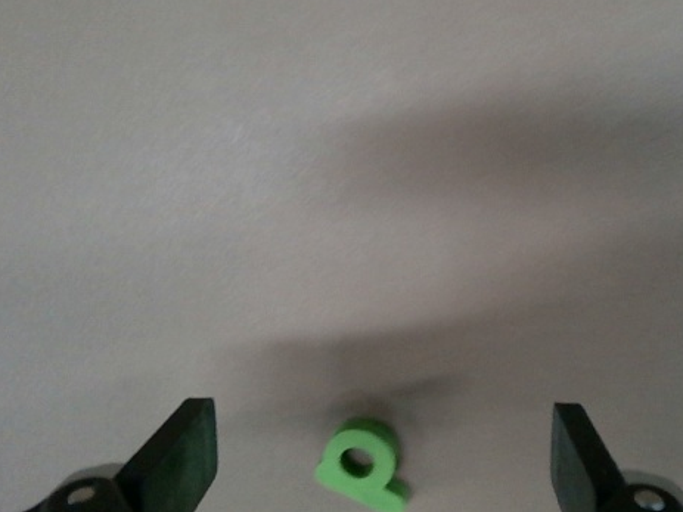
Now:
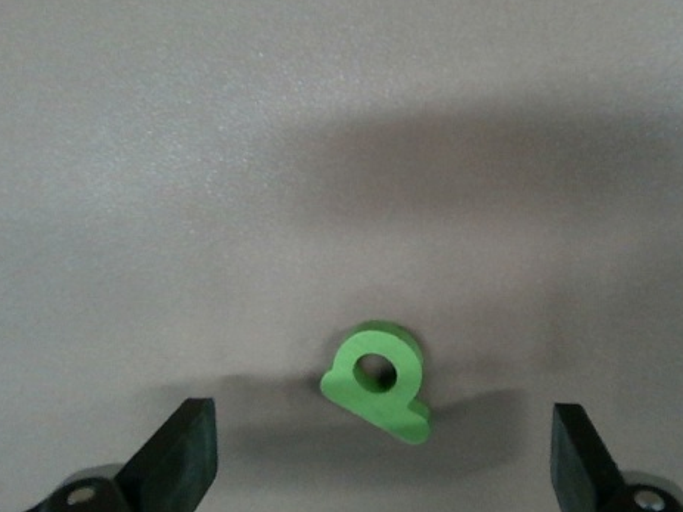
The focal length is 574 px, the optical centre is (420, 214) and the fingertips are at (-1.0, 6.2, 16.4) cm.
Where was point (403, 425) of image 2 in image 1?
[382, 502]
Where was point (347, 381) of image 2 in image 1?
[334, 470]
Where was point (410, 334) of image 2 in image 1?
[386, 426]
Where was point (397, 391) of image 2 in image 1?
[375, 476]
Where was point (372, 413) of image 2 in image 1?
[355, 493]
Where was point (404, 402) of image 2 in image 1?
[382, 484]
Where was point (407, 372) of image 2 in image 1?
[383, 460]
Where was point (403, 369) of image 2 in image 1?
[379, 458]
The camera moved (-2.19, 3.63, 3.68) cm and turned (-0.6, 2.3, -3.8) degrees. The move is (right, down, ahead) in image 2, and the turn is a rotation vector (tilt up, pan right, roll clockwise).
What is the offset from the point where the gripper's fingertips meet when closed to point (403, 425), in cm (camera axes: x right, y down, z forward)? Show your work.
In image 1: (382, 502)
Lens distortion: small
With the camera's turn undone = (382, 502) rotated by (0.6, -2.3, 3.8) degrees = (340, 492)
Disparity in y = 492 - 425 = 67 px
Pixels from centre = 492 - 214 = 278 px
Depth = (focal length * move down - pixels from centre * move ahead) / disparity = (574 * 3.63 - 278 * 3.68) / 67 = (2083.62 - 1023.04) / 67 = 1060.58 / 67 = 15.8 cm
Right of the camera = (x - centre x) * depth / focal length = (403 - 420) * 15.8 / 574 = -0.5 cm
Down from the camera = (y - centre y) * depth / focal length = (425 - 214) * 15.8 / 574 = 5.8 cm
From the fingertips = (right, down, depth) - fingertips = (-0.5, 5.8, 15.8) - (-1.0, 6.2, 16.4) = (0.5, -0.4, -0.6) cm
Would the fingertips close on that exact spot? yes
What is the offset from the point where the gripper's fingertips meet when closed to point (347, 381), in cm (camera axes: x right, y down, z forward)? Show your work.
In image 1: (334, 470)
Lens distortion: small
With the camera's turn undone = (334, 470) rotated by (0.6, -2.3, 3.8) degrees = (294, 458)
Disparity in y = 458 - 381 = 77 px
Pixels from centre = 458 - 214 = 244 px
Depth = (focal length * move down - pixels from centre * move ahead) / disparity = (574 * 3.63 - 244 * 3.68) / 77 = (2083.62 - 897.92) / 77 = 1185.7 / 77 = 15.4 cm
Right of the camera = (x - centre x) * depth / focal length = (347 - 420) * 15.4 / 574 = -2.0 cm
Down from the camera = (y - centre y) * depth / focal length = (381 - 214) * 15.4 / 574 = 4.5 cm
From the fingertips = (right, down, depth) - fingertips = (-2.0, 4.5, 15.4) - (-1.0, 6.2, 16.4) = (-1.0, -1.7, -1.0) cm
Would the fingertips close on that exact spot? no
